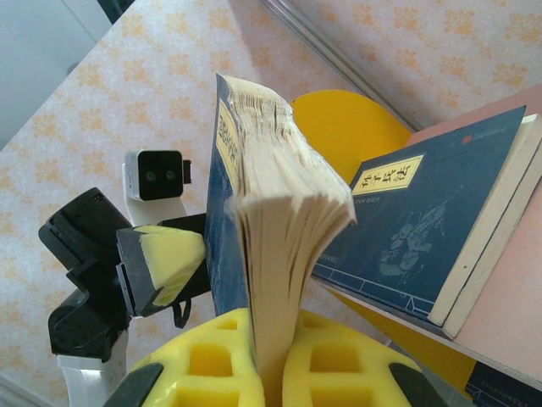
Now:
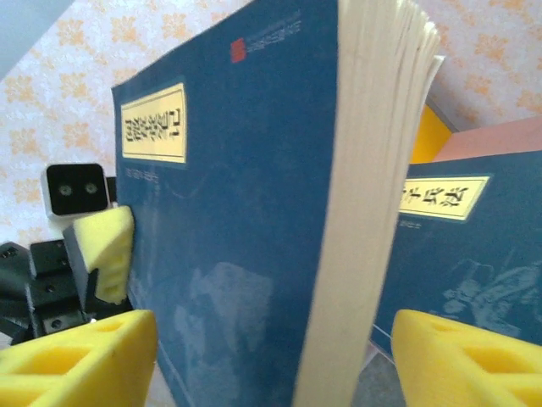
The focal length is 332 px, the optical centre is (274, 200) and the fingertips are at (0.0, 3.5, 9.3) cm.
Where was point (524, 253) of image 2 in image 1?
[439, 197]
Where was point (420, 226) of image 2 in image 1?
[379, 199]
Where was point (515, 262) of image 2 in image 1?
[433, 205]
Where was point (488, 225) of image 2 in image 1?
[420, 186]
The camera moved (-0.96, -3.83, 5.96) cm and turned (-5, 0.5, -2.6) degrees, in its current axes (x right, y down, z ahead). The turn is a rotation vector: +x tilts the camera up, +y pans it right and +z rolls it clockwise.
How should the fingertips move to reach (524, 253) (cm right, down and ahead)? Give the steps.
Same point in image 1: (439, 197)
Lens distortion: small
Corrected for the turn = (439, 197) rotated by (5, -0.5, 2.6) degrees = (437, 175)
Shift in x = 437 - 524 = -87 px
Pixels from centre = 437 - 274 = 163 px
Depth = (focal length · move right - pixels from centre · move ahead) / shift = (332 · (-0.96) - 163 · 5.96) / (-87) = (-318.72 - 971.48) / (-87) = -1290.2 / (-87) = 14.8 cm
Right of the camera ≈ 11.3 cm
Down from the camera ≈ 2.4 cm
From the fingertips = (right, down, depth) - fingertips = (11.3, 2.4, 14.8) - (0.0, 3.5, 9.3) = (11.3, -1.1, 5.5) cm
Between the fingers? no
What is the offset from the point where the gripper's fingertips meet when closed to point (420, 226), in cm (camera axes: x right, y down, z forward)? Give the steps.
Same point in image 1: (379, 199)
Lens distortion: small
Corrected for the turn = (379, 199) rotated by (5, -0.5, 2.6) degrees = (377, 175)
Shift in y = 175 - 226 = -51 px
Pixels from centre = 175 - 200 = -25 px
Depth = (focal length · move down - pixels from centre · move ahead) / shift = (332 · (-3.83) - (-25) · 5.96) / (-51) = (-1271.56 - (-149)) / (-51) = -1122.56 / (-51) = 22.0 cm
Right of the camera = (x - centre x) · depth / focal length = (420 - 274) · 22.0 / 332 = 9.7 cm
Down from the camera = (y - centre y) · depth / focal length = (226 - 200) · 22.0 / 332 = 1.7 cm
From the fingertips = (right, down, depth) - fingertips = (9.7, 1.7, 22.0) - (0.0, 3.5, 9.3) = (9.7, -1.8, 12.7) cm
Between the fingers? no
